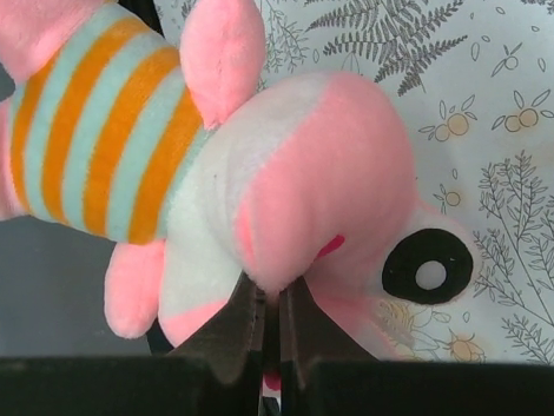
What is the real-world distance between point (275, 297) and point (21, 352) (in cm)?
62.0

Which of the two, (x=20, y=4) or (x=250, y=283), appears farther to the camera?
(x=20, y=4)

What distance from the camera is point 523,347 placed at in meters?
0.251

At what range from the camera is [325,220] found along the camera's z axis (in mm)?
128

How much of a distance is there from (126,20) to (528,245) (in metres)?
0.224

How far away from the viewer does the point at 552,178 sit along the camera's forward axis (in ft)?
0.787

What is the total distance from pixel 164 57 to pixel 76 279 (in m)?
0.424

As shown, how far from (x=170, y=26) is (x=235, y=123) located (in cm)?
30.4

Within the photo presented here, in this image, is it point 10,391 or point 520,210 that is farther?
point 520,210

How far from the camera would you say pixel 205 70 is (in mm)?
146

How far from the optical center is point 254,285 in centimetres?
12.0

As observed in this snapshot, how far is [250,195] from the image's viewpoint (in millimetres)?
124

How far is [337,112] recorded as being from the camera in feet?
0.448

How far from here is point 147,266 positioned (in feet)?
0.571

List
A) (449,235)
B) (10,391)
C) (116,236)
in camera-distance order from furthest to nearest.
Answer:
1. (116,236)
2. (449,235)
3. (10,391)

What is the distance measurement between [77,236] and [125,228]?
0.384 m

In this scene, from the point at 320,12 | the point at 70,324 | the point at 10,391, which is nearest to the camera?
the point at 10,391

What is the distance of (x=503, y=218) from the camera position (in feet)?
0.834

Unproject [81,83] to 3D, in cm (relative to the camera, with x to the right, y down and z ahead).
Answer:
(-6.5, -4.2, 15.4)

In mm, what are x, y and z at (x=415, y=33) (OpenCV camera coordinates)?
(84, -105, 279)

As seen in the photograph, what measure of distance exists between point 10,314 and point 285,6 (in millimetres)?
545

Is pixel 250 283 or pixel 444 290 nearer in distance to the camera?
pixel 250 283

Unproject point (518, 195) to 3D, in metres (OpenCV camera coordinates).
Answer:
(0.131, -0.007, 0.250)
